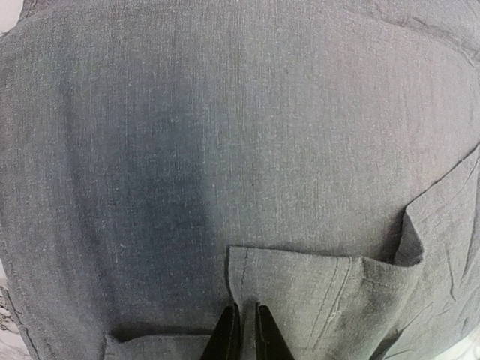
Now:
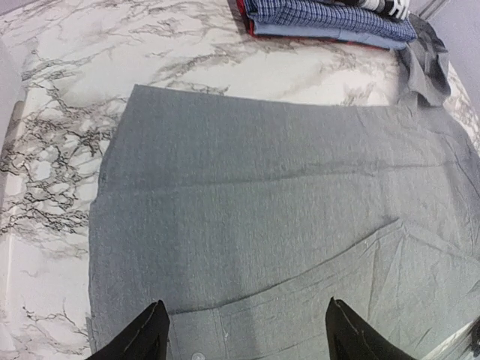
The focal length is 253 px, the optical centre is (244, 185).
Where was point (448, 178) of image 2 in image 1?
out of view
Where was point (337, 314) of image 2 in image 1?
on the gripper
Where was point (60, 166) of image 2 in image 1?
out of view
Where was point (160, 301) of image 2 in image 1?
on the gripper
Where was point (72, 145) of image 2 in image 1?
out of view
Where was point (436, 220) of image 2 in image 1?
out of view
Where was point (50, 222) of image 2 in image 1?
out of view
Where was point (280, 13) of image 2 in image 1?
out of view
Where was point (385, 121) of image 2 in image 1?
out of view
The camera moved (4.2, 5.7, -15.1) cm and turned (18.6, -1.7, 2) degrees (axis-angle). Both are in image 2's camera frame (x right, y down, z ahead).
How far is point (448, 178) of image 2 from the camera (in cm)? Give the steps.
Same point in image 1: out of view, so can't triangulate
Depth ≈ 31.6 cm
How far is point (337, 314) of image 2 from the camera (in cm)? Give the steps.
Same point in image 1: it moves with the camera, so can't triangulate
Depth ≈ 8.3 cm
